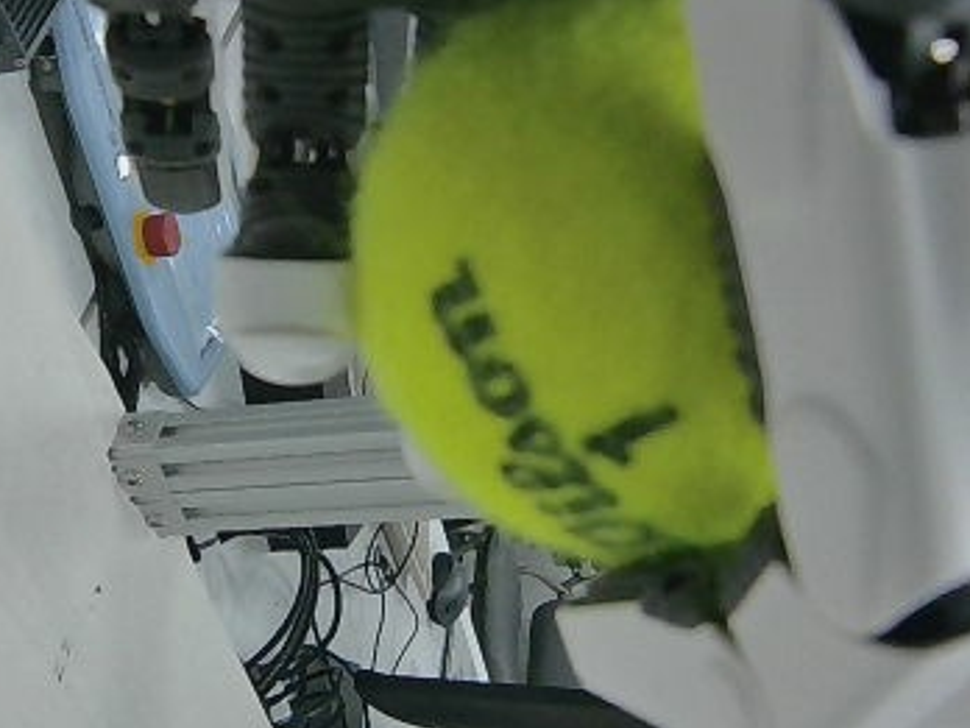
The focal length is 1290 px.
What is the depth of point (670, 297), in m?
0.104
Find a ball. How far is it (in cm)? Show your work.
Position in the image: (550, 305)
Edges: (494, 3), (594, 563)
Size in pixels = √((594 - 494)² + (563 - 3)²) = 569 px
Physical size ≈ 5.1 cm
Depth = focal length · physical size / size in pixels = 1290 · 5.1 / 569 = 11.6 cm
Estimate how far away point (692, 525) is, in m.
0.111
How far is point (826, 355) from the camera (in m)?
0.087
